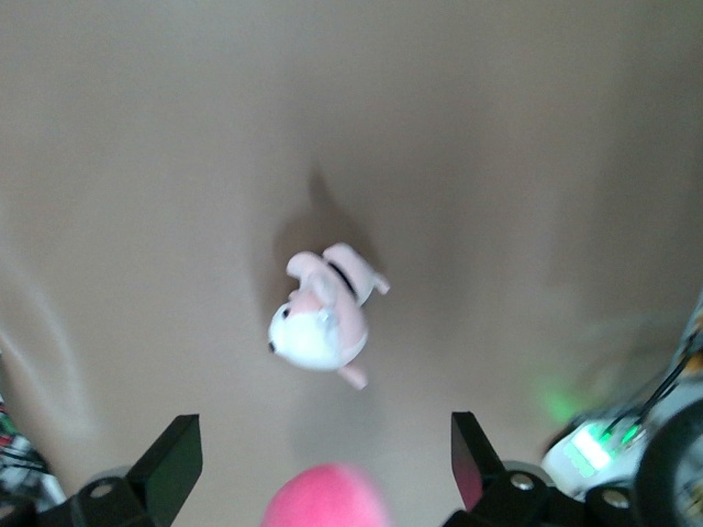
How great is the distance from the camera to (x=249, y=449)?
2.478 feet

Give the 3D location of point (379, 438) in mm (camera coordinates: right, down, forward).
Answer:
(48, 328, 802)

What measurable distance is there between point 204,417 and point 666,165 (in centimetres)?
82.9

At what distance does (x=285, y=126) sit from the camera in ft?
1.689

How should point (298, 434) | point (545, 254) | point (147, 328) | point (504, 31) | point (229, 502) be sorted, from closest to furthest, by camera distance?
point (504, 31) < point (147, 328) < point (545, 254) < point (298, 434) < point (229, 502)

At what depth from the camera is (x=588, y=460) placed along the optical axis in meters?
0.824

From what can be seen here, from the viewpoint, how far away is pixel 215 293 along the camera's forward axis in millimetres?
601

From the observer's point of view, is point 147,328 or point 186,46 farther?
point 147,328

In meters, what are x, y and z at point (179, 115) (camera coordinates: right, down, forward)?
(-0.202, -0.173, 0.488)

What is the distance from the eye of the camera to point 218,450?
0.743m

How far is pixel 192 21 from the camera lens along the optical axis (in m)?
0.448

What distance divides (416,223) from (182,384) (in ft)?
1.441

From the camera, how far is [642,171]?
0.634 meters

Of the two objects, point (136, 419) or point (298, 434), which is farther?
point (298, 434)

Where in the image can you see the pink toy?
(327, 503)

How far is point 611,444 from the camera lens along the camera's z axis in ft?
2.755

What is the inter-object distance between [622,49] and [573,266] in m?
0.318

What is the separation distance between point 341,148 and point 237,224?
0.167m
